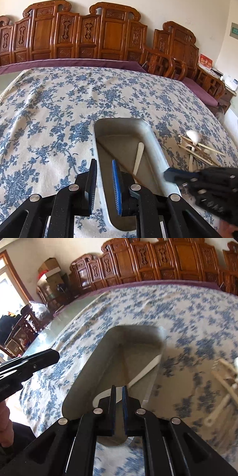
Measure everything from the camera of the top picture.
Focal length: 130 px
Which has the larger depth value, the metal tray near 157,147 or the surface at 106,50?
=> Looks like the surface at 106,50.
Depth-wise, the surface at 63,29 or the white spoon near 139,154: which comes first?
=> Going with the white spoon near 139,154.
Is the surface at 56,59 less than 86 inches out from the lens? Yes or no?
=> Yes
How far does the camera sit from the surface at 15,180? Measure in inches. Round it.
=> It's 6 inches away.
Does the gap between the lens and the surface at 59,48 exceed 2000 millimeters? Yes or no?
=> No
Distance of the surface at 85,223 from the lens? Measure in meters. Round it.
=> About 0.15 meters from the camera.
